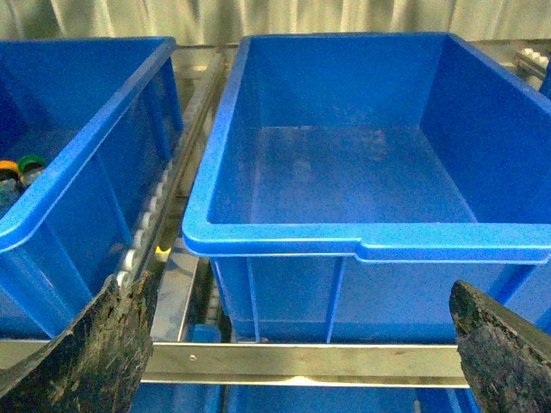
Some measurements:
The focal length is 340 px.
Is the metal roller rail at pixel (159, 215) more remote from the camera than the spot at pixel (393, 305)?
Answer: yes
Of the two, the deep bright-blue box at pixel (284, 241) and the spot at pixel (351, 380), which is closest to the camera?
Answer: the deep bright-blue box at pixel (284, 241)
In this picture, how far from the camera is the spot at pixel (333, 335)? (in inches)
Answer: 13.2in
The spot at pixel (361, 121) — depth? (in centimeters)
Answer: 68.3cm
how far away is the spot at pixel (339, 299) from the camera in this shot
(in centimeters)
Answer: 28.8cm
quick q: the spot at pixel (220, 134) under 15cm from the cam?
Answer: no
